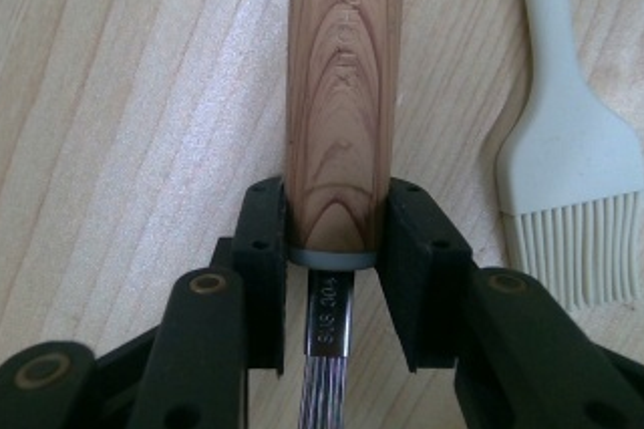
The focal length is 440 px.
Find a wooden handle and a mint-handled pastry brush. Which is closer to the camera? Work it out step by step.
Wooden handle: at (343, 99), depth ~ 7.9 cm
Mint-handled pastry brush: at (572, 180), depth ~ 10.0 cm
Comparison: 7.9 < 10.0
Closer: wooden handle
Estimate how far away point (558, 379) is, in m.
0.05
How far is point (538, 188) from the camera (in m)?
0.10
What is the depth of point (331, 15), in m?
0.08
